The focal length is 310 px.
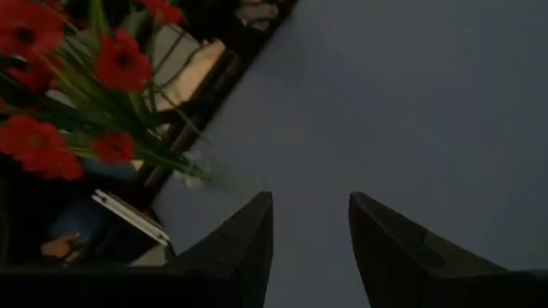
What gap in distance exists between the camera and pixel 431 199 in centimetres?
33.0

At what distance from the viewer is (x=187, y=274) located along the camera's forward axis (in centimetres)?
3.6

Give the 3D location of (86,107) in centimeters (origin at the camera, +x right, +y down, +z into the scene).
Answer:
(-14.9, -3.7, 24.6)

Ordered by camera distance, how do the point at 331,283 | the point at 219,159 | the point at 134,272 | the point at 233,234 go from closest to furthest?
1. the point at 134,272
2. the point at 233,234
3. the point at 331,283
4. the point at 219,159

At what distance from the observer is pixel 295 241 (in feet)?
1.34

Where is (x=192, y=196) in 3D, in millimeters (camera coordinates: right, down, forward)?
(-146, 76, 553)

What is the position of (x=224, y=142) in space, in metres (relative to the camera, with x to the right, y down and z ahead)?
(-0.089, -0.021, 0.550)

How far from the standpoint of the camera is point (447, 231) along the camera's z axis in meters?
0.31

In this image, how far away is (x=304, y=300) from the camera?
37.8 cm

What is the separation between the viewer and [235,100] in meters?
0.57

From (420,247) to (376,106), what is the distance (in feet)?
1.19

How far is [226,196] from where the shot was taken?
19.90 inches

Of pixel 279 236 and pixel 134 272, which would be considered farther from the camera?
pixel 279 236

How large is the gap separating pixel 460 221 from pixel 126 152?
333mm

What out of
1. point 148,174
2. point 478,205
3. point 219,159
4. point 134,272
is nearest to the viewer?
point 134,272

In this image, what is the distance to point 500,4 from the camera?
0.35 m

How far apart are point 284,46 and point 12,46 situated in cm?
42.7

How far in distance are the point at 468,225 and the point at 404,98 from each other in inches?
6.67

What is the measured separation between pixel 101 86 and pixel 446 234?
35.1cm

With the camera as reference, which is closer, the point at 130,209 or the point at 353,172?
the point at 353,172

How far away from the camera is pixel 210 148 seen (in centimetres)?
56.6

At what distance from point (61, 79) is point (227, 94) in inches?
14.81

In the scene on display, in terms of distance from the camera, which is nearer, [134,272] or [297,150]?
[134,272]
